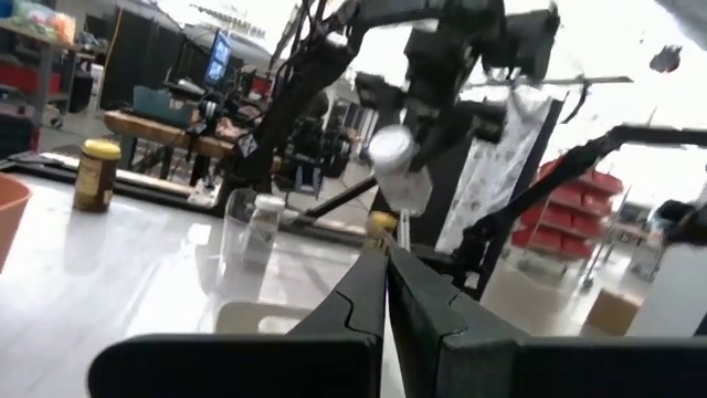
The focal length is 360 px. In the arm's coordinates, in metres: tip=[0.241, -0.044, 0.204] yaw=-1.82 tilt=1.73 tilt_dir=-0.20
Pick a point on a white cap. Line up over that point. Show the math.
White cap: at (391, 147)
Where the gripper would land: below the picture
Error right in the picture ≈ 0.016 m
Error up in the picture ≈ 0.269 m
Picture right, in the arm's axes = (cos(yaw), sin(yaw)) = (cos(-1.82), sin(-1.82)) = (-0.247, -0.969)
Picture up, in the arm's axes = (-sin(yaw), cos(yaw)) = (0.969, -0.247)
Move = error right × picture right + error up × picture up = 0.016 × (-0.247, -0.969) + 0.269 × (0.969, -0.247) = (0.257, -0.082) m
New position = tip + move = (0.241, -0.044) + (0.257, -0.082) = (0.498, -0.126) m
Length of the move = √(0.257² + (-0.082)²) = 0.270 m
Lined up before moving (within 0.02 m)? 0.270 ≥ 0.02, so no
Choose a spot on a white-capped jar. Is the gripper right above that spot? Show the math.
White-capped jar: at (405, 187)
Where the gripper would land: below the picture
Error right in the picture ≈ 0.046 m
Error up in the picture ≈ 0.284 m
Picture right, in the arm's axes = (cos(yaw), sin(yaw)) = (cos(-1.82), sin(-1.82)) = (-0.247, -0.969)
Picture up, in the arm's axes = (-sin(yaw), cos(yaw)) = (0.969, -0.247)
Move = error right × picture right + error up × picture up = 0.046 × (-0.247, -0.969) + 0.284 × (0.969, -0.247) = (0.264, -0.115) m
New position = tip + move = (0.241, -0.044) + (0.264, -0.115) = (0.505, -0.159) m
Length of the move = √(0.264² + (-0.115)²) = 0.288 m
Lined up (within 0.02 m)? 0.288 ≥ 0.02, so no
